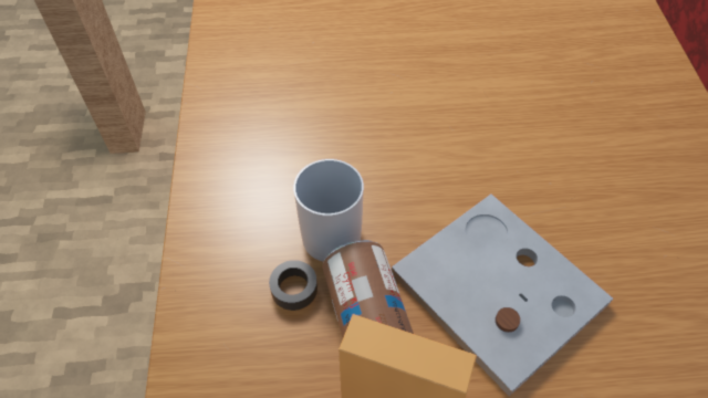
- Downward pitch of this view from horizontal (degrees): 54
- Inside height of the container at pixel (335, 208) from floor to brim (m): 0.093
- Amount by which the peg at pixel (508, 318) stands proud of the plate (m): 0.008
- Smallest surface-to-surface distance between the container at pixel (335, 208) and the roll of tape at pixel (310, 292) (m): 0.018
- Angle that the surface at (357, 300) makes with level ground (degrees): 22
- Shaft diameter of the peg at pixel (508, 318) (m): 0.024
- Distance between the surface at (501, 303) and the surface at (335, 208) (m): 0.211
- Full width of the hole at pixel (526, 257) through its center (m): 0.023
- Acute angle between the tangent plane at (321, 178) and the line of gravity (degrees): 0
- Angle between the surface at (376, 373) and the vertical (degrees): 0
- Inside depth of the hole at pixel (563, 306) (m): 0.009
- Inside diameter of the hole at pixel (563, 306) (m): 0.024
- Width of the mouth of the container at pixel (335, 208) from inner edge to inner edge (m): 0.067
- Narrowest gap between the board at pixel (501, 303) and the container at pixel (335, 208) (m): 0.047
